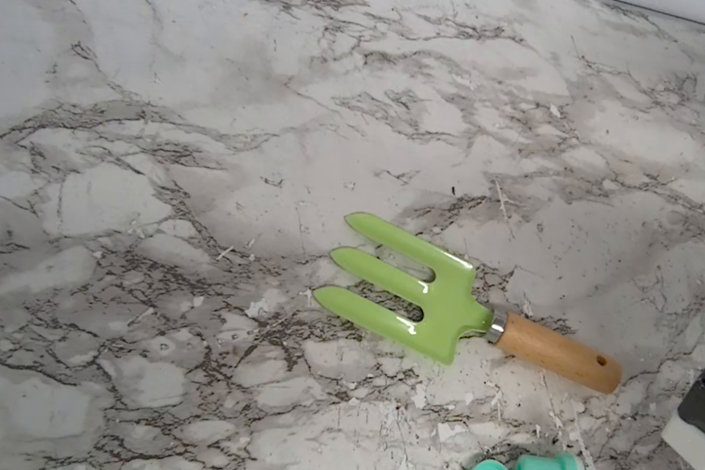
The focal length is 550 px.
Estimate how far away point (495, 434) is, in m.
0.32
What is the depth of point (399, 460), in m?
0.29
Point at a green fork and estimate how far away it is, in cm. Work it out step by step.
Position in the image: (457, 317)
Edges: (331, 253), (612, 391)
Apparent span = √((612 - 331)² + (391 - 253)²) = 313 px
Physical span ≈ 18.8 cm
Distance = focal length · physical span / apparent span = 550 · 18.8 / 313 = 33.0 cm
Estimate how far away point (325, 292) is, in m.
0.31
